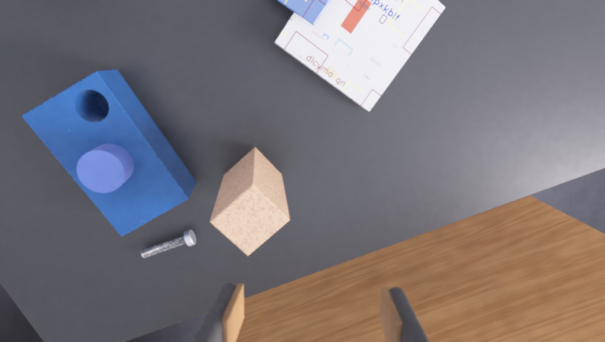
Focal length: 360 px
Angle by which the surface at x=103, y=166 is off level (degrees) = 0
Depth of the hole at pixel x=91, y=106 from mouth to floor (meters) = 0.039
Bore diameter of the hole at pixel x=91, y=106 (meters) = 0.024
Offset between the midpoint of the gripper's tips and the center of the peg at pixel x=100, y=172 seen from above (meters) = 0.133
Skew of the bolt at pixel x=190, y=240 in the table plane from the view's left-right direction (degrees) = 18
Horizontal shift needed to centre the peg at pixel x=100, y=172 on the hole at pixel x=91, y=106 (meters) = 0.046
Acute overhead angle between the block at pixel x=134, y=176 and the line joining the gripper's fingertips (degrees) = 61
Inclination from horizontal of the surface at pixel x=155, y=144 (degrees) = 90
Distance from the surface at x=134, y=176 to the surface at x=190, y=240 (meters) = 0.084
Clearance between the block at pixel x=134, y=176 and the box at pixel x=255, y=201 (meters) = 0.026
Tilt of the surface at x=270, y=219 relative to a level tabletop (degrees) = 0
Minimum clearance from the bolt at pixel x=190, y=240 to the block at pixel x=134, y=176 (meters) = 0.031
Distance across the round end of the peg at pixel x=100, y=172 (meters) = 0.033
